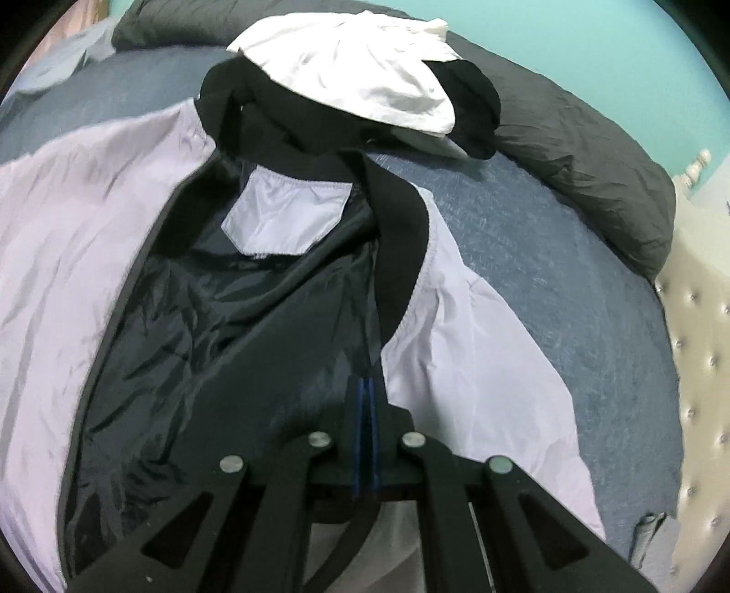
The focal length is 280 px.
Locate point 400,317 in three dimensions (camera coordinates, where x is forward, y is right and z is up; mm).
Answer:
(175, 23, -4)

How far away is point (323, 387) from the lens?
15.2 centimetres

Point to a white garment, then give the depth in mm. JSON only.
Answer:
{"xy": [361, 78], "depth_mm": 221}

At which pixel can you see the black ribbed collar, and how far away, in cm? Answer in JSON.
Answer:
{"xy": [397, 256], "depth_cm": 18.6}

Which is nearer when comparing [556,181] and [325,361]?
[325,361]

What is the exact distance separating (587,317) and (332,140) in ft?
1.269

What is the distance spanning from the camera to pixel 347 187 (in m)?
0.208

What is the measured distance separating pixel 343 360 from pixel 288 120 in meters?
0.237

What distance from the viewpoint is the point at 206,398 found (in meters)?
0.118

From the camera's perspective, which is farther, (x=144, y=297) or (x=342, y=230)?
(x=342, y=230)

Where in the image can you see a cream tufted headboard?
(702, 328)

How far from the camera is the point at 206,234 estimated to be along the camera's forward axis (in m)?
0.168

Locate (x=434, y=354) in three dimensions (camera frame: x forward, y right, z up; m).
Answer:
(0.156, 0.040, -0.025)

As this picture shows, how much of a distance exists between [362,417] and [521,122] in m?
0.576

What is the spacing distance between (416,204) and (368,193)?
0.122 ft

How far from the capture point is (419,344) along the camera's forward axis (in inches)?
6.47

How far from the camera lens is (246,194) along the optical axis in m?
0.186

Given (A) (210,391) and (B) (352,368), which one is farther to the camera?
(B) (352,368)

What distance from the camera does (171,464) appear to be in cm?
10.1

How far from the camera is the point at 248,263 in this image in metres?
0.165
